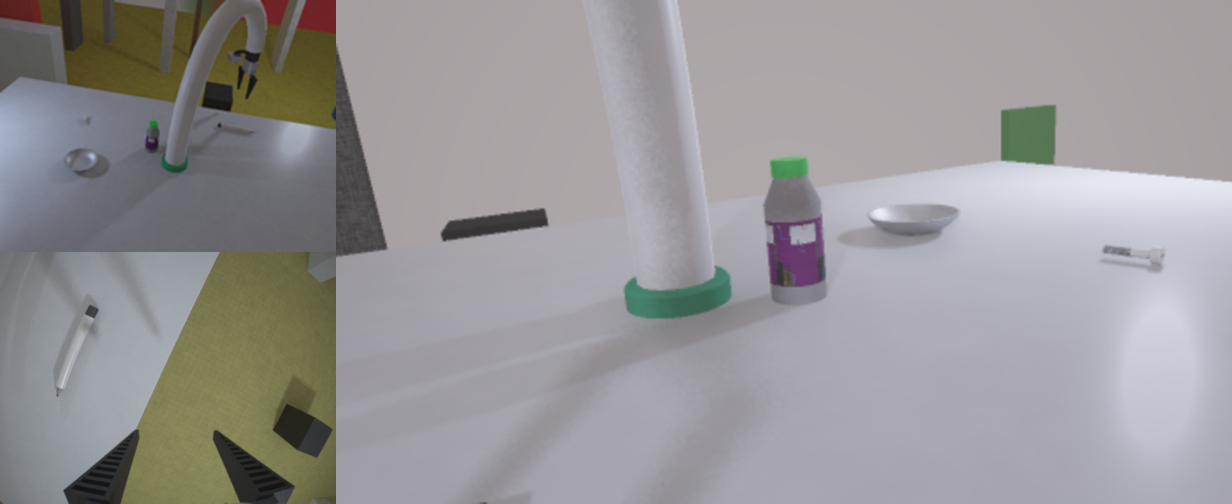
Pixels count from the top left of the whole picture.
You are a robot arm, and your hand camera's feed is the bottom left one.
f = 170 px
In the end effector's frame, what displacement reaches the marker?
left by 13.7 centimeters, then up by 9.2 centimeters, then forward by 6.1 centimeters
